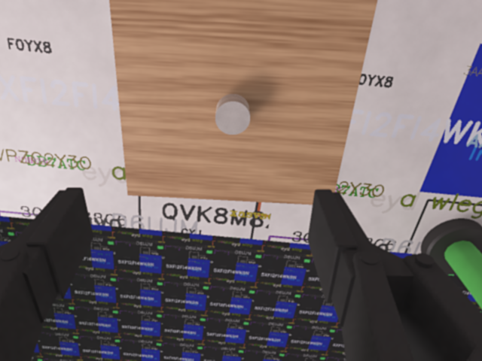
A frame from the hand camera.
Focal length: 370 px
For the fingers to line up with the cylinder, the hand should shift 1.7 cm to the right.
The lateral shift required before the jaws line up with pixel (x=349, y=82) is 15.4 cm to the right.
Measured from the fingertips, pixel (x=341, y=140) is 37.1 cm away.
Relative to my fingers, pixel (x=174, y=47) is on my left.
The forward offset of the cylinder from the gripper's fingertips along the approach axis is 29.0 cm.
